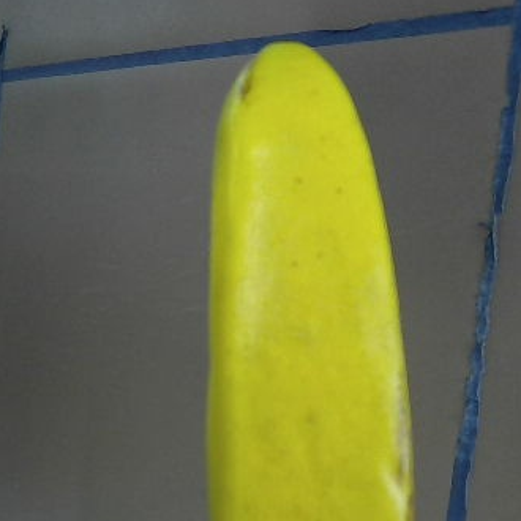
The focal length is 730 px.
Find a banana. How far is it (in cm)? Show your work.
Pixel: (308, 389)
Edges: (209, 392), (406, 388)
Size in the image = √((406 - 209)² + (392 - 388)²) = 197 px
Actual size ≈ 2.9 cm
Distance = focal length × actual size / size in the image = 730 × 2.9 / 197 = 10.7 cm
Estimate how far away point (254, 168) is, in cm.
11.2
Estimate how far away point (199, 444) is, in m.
0.477
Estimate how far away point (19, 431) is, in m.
0.566
